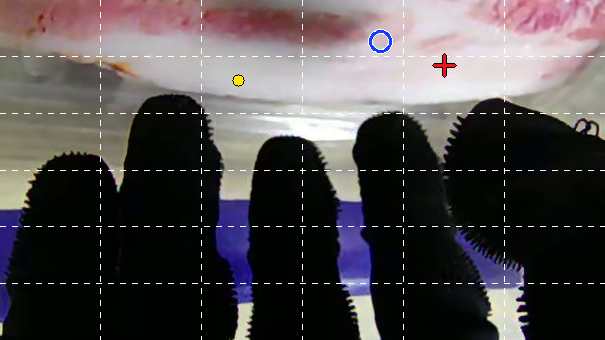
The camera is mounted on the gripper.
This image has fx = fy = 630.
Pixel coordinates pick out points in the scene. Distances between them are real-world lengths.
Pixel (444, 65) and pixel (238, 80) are 4.9cm apart.
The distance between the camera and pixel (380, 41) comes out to 13.9cm.
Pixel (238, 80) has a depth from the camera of 14.3cm.
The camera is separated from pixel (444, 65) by 15.0cm.
